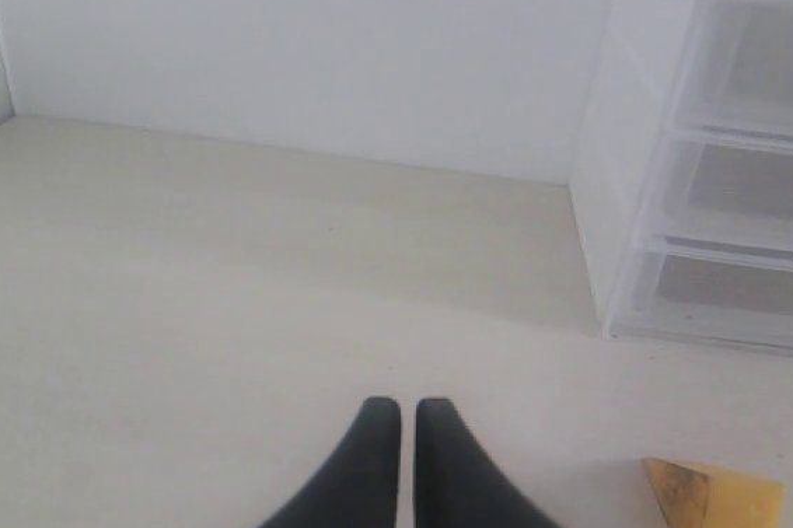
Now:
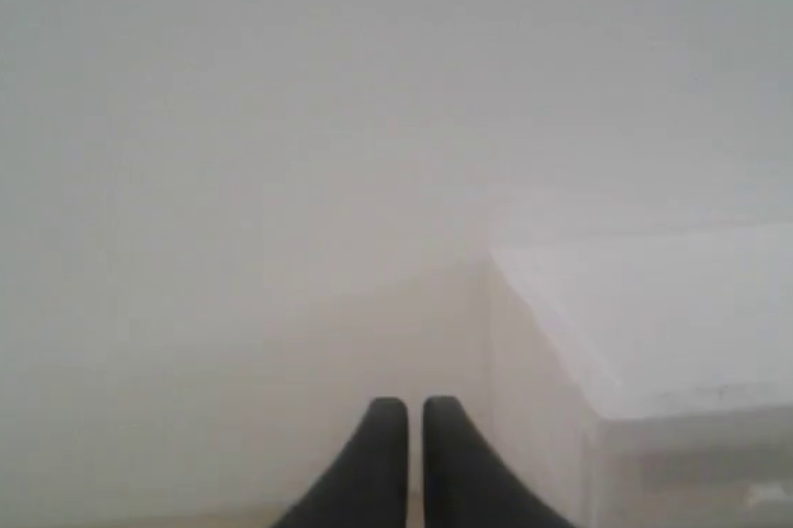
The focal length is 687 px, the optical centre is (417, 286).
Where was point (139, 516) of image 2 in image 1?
[260, 143]
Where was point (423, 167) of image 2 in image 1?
out of view
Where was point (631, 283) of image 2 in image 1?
out of view
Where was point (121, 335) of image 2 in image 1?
out of view
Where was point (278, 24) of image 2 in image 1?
out of view
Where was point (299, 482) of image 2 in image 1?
[402, 141]
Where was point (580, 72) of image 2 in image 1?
out of view
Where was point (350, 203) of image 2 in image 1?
out of view
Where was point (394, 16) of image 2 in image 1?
out of view
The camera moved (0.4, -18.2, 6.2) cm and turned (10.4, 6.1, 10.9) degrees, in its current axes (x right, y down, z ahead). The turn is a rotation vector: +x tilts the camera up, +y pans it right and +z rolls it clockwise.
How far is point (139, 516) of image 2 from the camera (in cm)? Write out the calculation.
In image 1: (260, 143)
Lens distortion: small
Without the rotation = (260, 143) rotated by (-10.4, -6.1, -10.9) degrees = (171, 306)
Disparity in y = 306 - 516 = -210 px
Pixels from centre = 306 - 286 = 20 px
Depth = (focal length * move down - pixels from centre * move ahead) / disparity = (687 * (-18.2) - 20 * 6.2) / (-210) = (-12503.4 - 124) / (-210) = -12627.4 / (-210) = 60.1 cm
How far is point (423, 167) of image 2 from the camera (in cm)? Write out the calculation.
In image 1: out of view, so can't triangulate
Depth: about 49.6 cm
